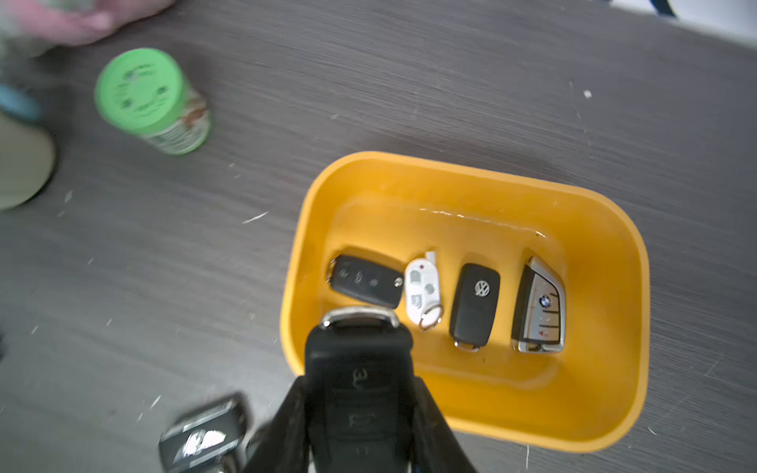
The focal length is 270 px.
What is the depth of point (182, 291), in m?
0.247
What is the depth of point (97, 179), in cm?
26.4
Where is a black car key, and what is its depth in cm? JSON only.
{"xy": [474, 306], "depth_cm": 21.8}
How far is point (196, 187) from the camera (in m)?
0.261
